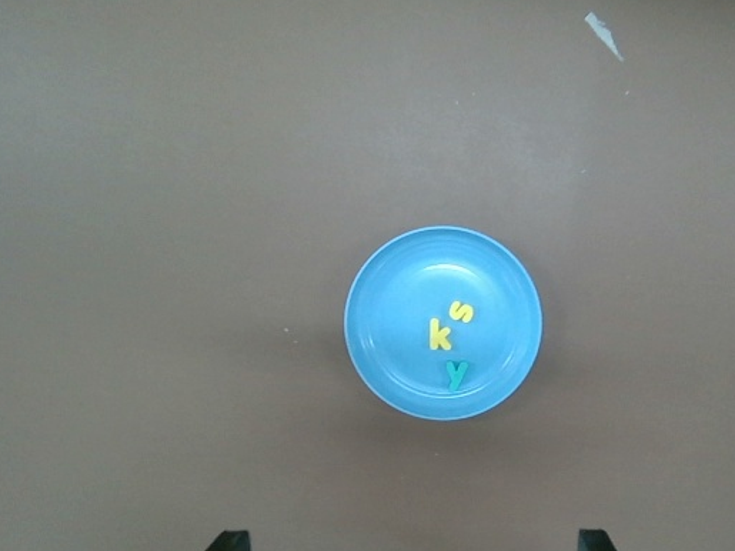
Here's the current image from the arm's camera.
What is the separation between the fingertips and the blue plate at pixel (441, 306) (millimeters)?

around 415 mm

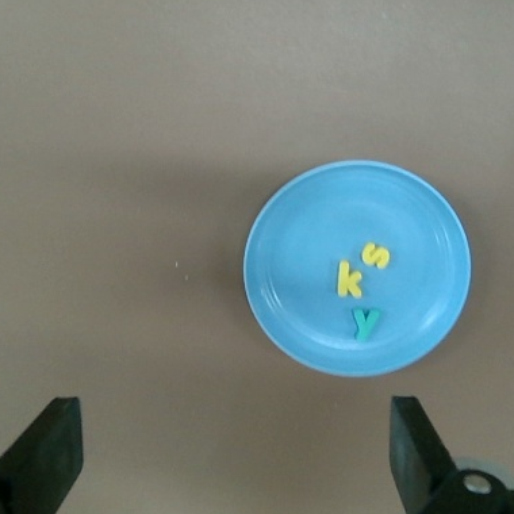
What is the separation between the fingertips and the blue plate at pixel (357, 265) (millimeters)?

around 323 mm

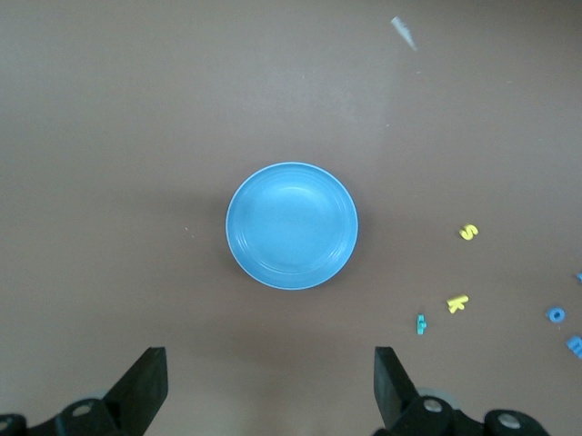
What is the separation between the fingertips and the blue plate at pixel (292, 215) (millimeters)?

around 385 mm

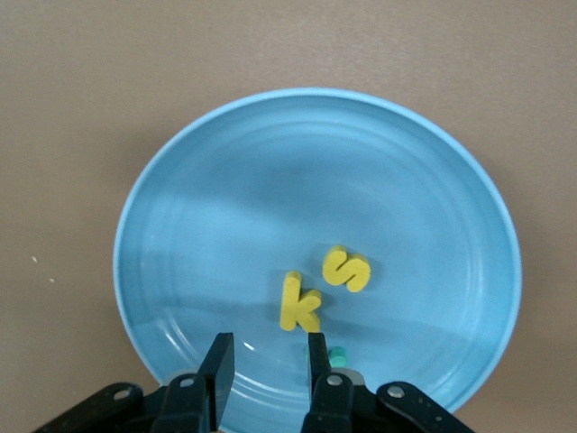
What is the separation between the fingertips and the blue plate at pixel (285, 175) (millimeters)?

around 85 mm

